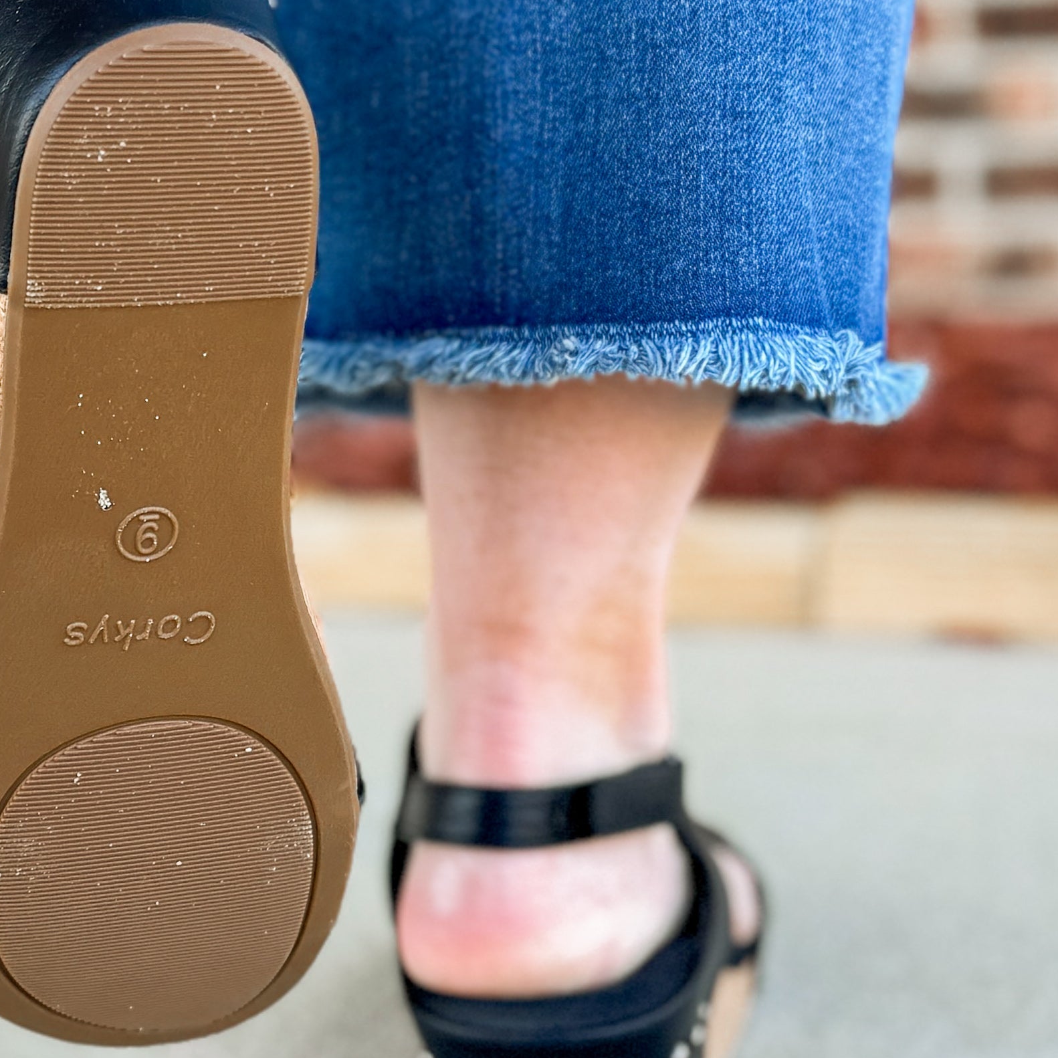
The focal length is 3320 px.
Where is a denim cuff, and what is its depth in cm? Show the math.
Location: (626, 354)
Edge pixels: (309, 354), (926, 373)
Size in pixels = √((926 − 309)² + (373 − 354)²) = 617 px
True size ≈ 15.0 cm
Distance from the camera = focal length × true size ÷ size in pixels = 3320 × 15.0 ÷ 617 = 80.7 cm
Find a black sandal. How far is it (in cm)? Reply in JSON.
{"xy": [103, 451], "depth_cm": 68.5}
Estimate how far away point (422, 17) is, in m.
0.817
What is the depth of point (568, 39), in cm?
79.5
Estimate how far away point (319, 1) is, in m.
0.852
